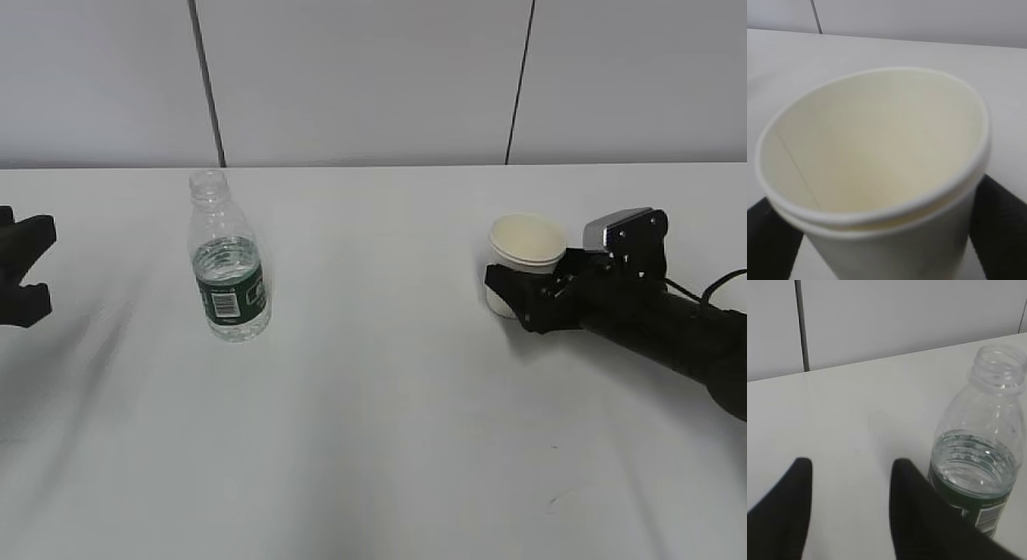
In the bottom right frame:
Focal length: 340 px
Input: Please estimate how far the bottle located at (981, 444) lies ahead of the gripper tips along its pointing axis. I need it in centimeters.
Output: 9.4 cm
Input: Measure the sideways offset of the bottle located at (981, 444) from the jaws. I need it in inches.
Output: 3.3 in right
